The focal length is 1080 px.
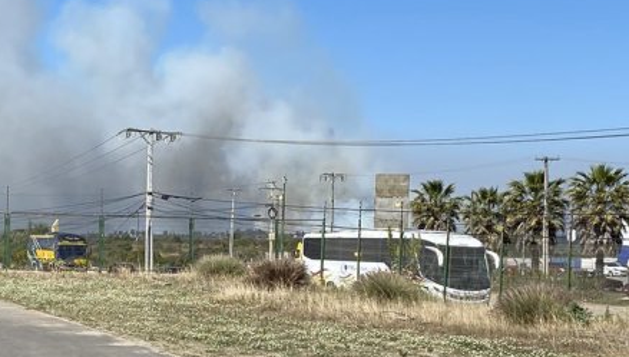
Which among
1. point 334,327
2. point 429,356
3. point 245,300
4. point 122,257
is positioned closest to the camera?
point 429,356

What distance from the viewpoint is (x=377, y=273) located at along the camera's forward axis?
2802 cm

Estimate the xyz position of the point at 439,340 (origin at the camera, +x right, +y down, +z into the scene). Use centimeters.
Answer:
(217, 284, 1957)

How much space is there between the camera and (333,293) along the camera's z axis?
91.5 feet

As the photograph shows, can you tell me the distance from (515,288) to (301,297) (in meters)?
6.18

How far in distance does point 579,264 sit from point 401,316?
131 feet

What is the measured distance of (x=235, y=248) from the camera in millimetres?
57041

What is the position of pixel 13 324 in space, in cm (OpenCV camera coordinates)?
(-559, 274, 1984)

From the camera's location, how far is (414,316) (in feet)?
77.7

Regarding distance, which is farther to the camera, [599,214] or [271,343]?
[599,214]

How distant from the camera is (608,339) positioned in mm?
19432

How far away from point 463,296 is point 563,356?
1372 centimetres

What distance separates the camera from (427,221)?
67.6 meters

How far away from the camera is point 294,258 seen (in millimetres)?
32061

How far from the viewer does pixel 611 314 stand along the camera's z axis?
24.4 meters

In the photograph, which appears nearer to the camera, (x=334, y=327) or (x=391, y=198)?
(x=334, y=327)

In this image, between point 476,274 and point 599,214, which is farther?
point 599,214

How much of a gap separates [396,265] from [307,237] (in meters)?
8.97

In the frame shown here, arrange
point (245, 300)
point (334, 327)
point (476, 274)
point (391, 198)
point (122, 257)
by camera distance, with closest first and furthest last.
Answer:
point (334, 327) → point (245, 300) → point (476, 274) → point (391, 198) → point (122, 257)

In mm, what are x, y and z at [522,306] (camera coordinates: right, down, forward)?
(4039, 2486, 21941)

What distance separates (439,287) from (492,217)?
37136 mm

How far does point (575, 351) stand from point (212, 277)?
1855cm

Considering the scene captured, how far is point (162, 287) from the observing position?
35442mm
